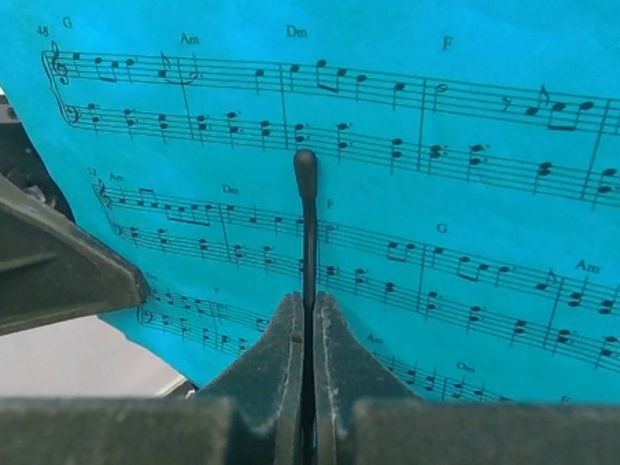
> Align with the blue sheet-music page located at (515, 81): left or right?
right
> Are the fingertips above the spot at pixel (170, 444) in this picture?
yes
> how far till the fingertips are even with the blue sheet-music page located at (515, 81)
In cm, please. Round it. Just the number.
1
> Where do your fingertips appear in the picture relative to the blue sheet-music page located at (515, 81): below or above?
below
